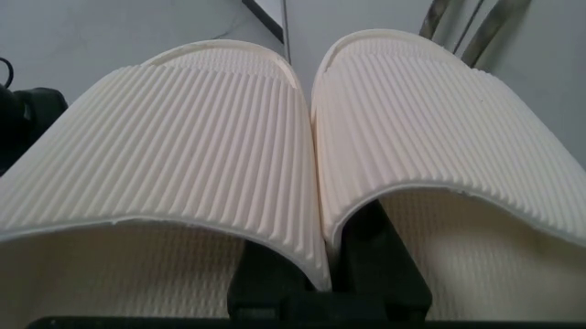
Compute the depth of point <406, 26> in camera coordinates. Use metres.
~0.296 metres
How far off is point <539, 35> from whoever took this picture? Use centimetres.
~20.3 centimetres
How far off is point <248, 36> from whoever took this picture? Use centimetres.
~129.9 centimetres
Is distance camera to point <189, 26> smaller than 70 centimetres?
no
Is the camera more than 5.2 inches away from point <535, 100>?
yes
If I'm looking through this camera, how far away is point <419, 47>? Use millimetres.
~166 millimetres
